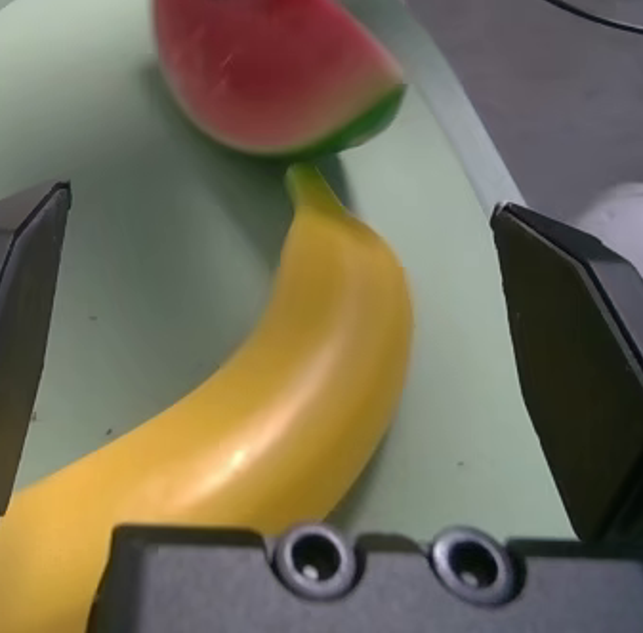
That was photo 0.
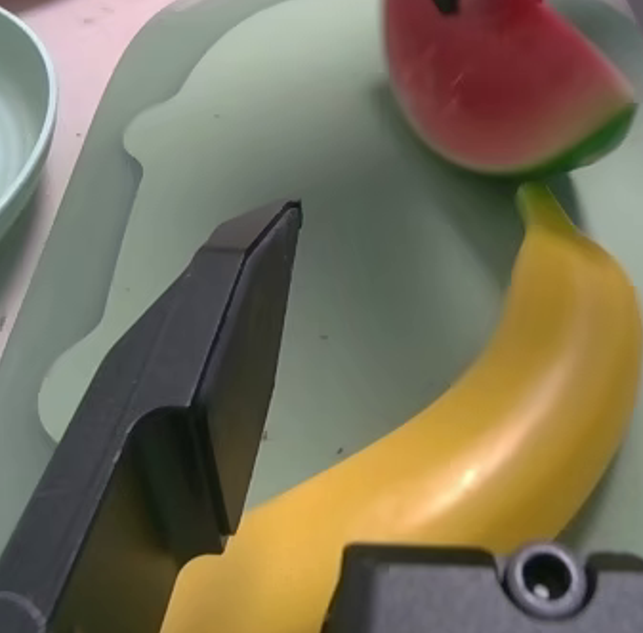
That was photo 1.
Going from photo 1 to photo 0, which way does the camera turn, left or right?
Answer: Right
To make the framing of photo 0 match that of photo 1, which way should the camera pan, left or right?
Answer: Left
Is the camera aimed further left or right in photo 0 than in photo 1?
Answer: Right
